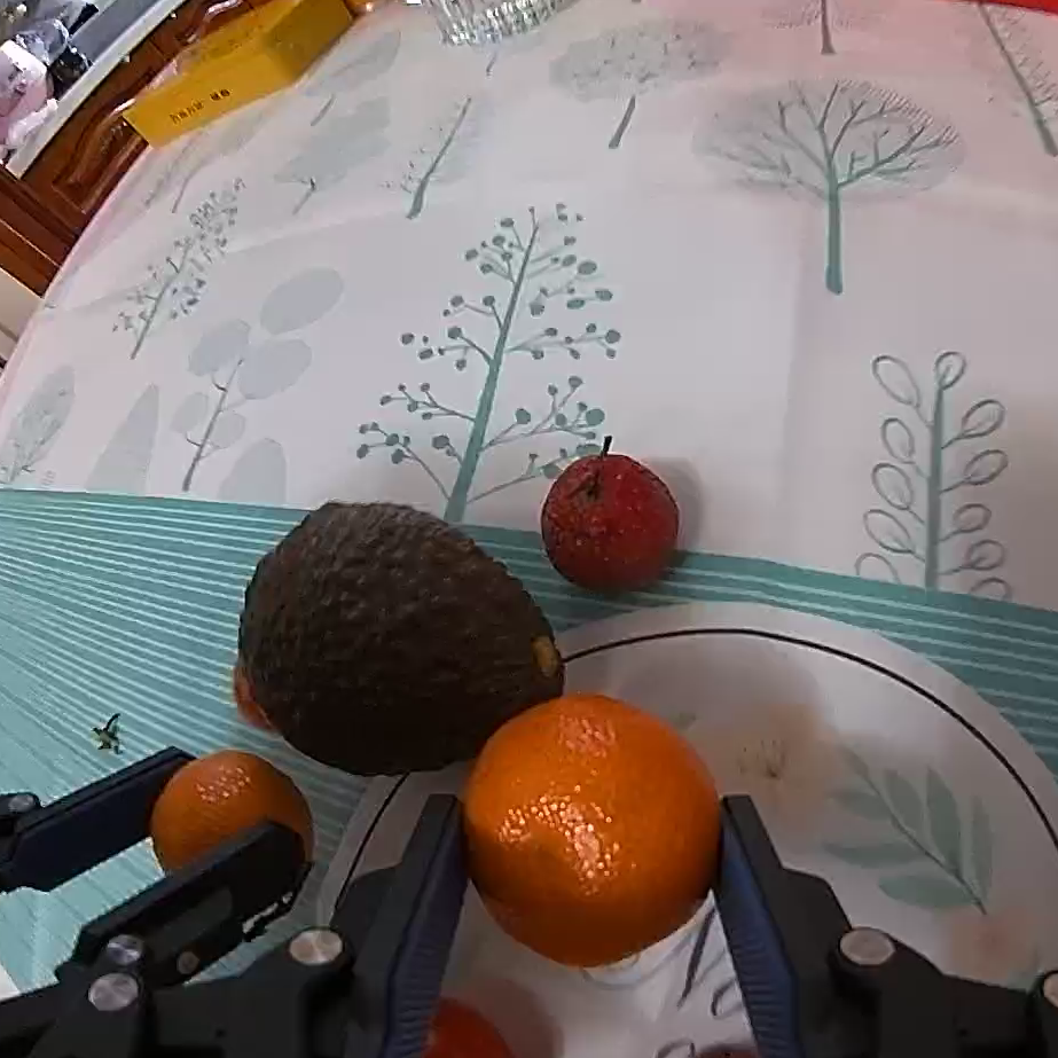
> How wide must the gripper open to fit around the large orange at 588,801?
1.6 inches
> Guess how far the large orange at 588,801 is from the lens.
4.0 inches
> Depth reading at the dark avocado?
5.4 inches
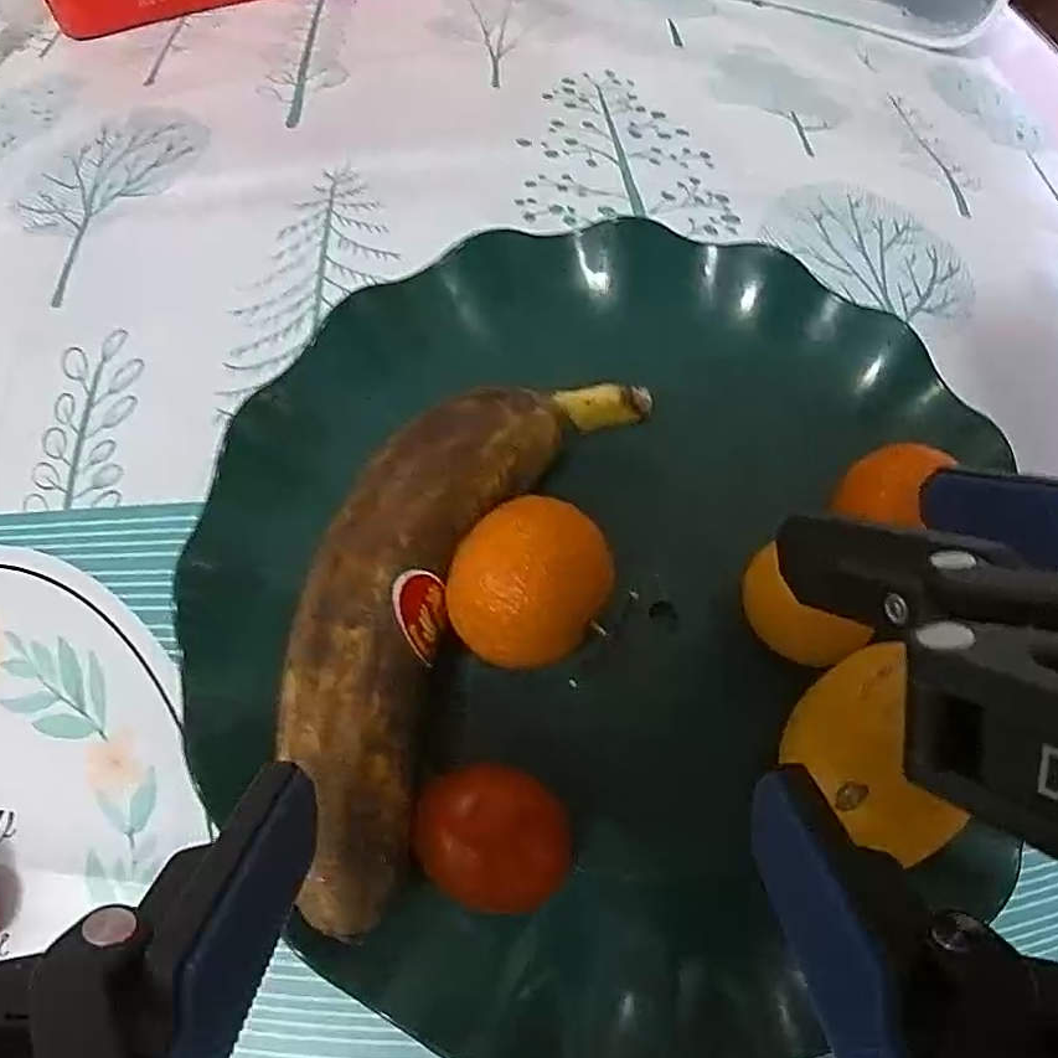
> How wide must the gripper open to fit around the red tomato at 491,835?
1.3 inches
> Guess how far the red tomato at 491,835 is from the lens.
6.1 inches
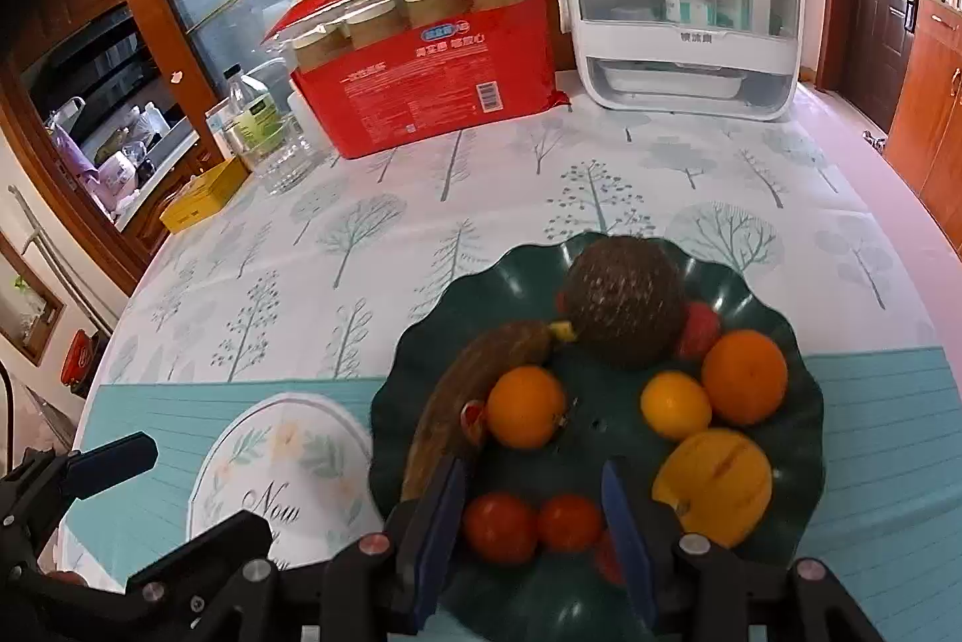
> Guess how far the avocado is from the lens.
7.1 inches
